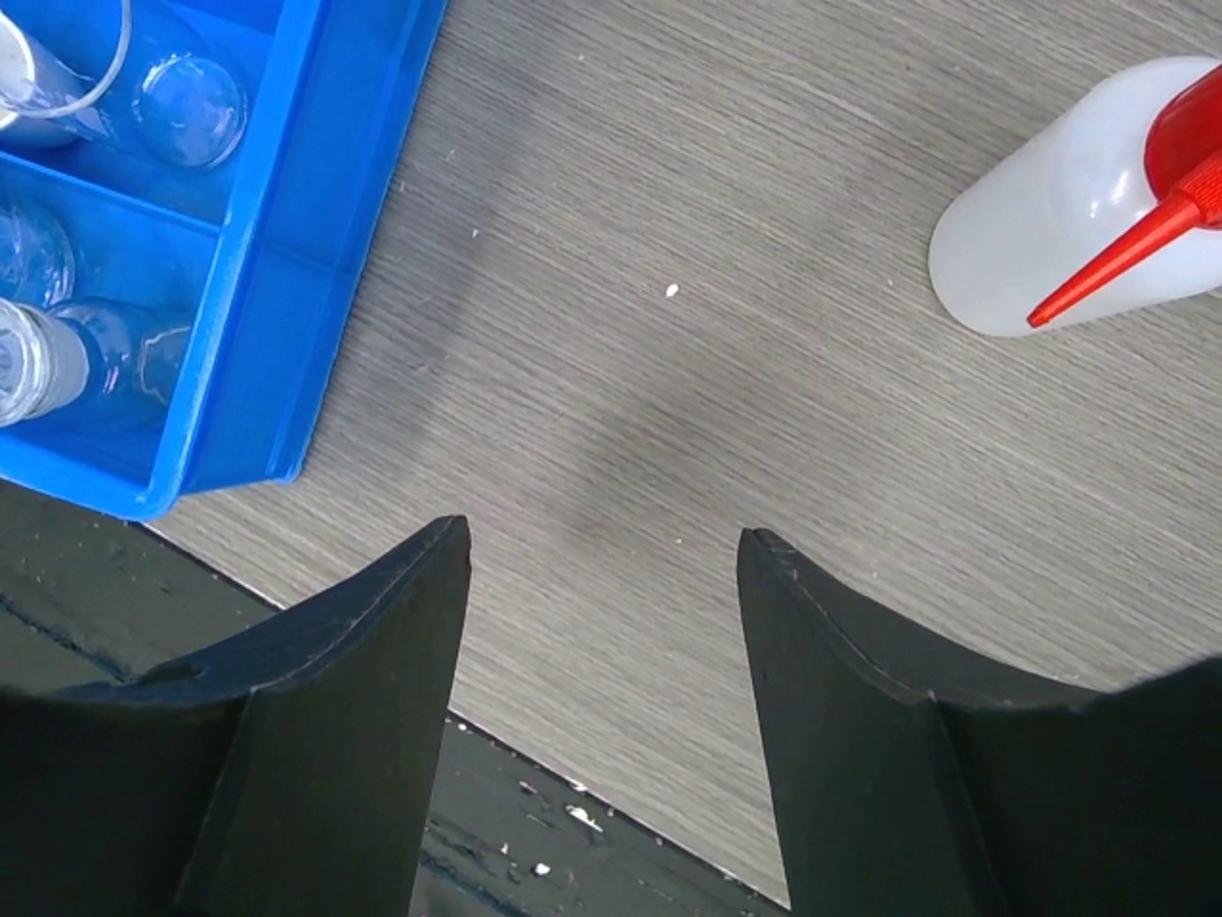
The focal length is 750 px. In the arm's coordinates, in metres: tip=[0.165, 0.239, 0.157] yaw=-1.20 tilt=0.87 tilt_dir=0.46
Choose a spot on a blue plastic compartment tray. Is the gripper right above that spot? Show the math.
Blue plastic compartment tray: at (252, 243)
Spot straight below the gripper: (646, 500)
Gap right in the image ~ -0.109 m
Gap up in the image ~ 0.080 m
Image right, in the arm's axes = (cos(yaw), sin(yaw)) = (cos(-1.20), sin(-1.20)) = (0.362, -0.932)
Image up, in the arm's axes = (-sin(yaw), cos(yaw)) = (0.932, 0.362)
Move = gap right * image right + gap up * image up = -0.109 * (0.362, -0.932) + 0.080 * (0.932, 0.362) = (0.035, 0.131) m
Goal = tip + move = (0.165, 0.239) + (0.035, 0.131) = (0.200, 0.370) m
Length of the move = sqrt(0.035**2 + 0.131**2) = 0.136 m
Lined up (within 0.02 m)? 0.136 >= 0.02, so no
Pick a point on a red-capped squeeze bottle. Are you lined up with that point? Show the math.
Red-capped squeeze bottle: at (1096, 224)
Spot straight below the gripper: (646, 500)
Gap right in the image ~ 0.115 m
Gap up in the image ~ 0.075 m
Image right, in the arm's axes = (cos(yaw), sin(yaw)) = (cos(-1.20), sin(-1.20)) = (0.362, -0.932)
Image up, in the arm's axes = (-sin(yaw), cos(yaw)) = (0.932, 0.362)
Move = gap right * image right + gap up * image up = 0.115 * (0.362, -0.932) + 0.075 * (0.932, 0.362) = (0.112, -0.080) m
Goal = tip + move = (0.165, 0.239) + (0.112, -0.080) = (0.277, 0.159) m
Length of the move = sqrt(0.112**2 + (-0.080)**2) = 0.138 m
Lined up (within 0.02 m)? 0.138 >= 0.02, so no
